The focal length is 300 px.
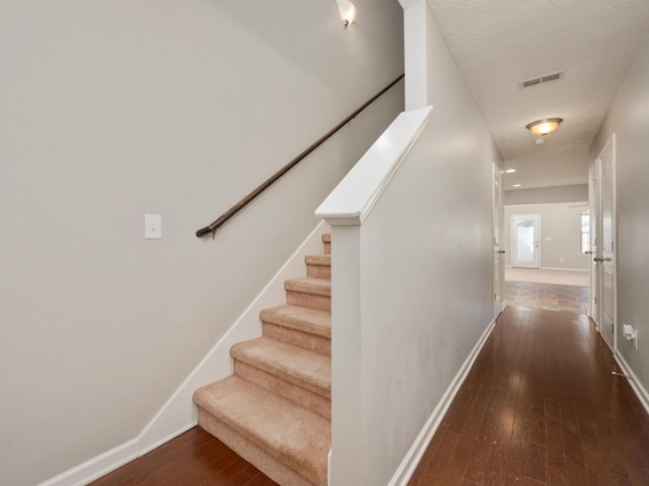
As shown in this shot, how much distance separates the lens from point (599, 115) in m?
3.33

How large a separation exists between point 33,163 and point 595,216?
514 cm

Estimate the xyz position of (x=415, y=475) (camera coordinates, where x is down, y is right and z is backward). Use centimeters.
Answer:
(108, 42, -142)

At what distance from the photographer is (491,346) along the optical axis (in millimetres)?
3145

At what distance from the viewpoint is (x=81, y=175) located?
1.23 m

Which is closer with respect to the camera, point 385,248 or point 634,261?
point 385,248

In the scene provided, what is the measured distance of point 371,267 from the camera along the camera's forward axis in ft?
3.60

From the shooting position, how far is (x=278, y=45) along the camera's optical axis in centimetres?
213

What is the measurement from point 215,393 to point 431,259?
141 cm

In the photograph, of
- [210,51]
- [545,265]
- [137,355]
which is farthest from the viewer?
[545,265]

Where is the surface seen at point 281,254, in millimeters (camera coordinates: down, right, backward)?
(88, -319, -2210)

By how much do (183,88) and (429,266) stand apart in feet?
5.36

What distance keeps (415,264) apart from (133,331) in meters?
1.40

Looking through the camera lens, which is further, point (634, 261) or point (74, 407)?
point (634, 261)

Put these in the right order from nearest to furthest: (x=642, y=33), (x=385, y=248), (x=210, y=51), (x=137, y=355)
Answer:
(x=385, y=248), (x=137, y=355), (x=210, y=51), (x=642, y=33)

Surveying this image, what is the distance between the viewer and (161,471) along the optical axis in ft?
4.39

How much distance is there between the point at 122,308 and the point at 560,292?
7.61 m

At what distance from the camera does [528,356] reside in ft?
9.43

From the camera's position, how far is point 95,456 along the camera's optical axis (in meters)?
1.30

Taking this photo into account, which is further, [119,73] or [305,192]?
[305,192]

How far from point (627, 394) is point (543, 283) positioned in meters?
6.31

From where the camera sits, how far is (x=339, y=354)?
1067 mm

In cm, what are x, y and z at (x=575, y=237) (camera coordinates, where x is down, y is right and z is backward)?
(-17, 821, -1015)
